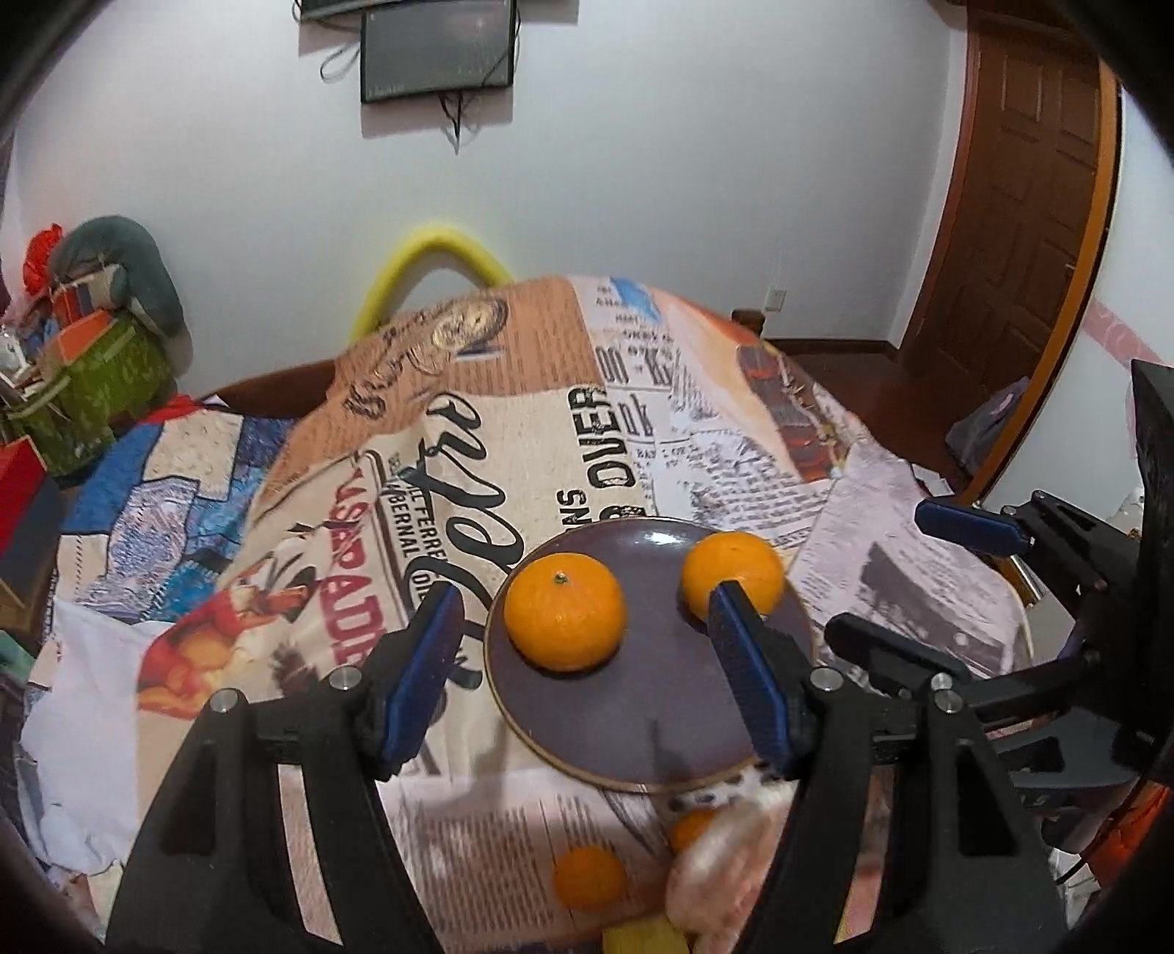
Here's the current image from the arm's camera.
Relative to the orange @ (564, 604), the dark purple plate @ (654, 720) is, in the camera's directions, 4.8 centimetres to the right, 6.8 centimetres down and 0.5 centimetres back.
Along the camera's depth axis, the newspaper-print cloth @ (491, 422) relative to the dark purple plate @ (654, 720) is farther.
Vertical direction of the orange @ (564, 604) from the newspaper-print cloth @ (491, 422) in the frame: down
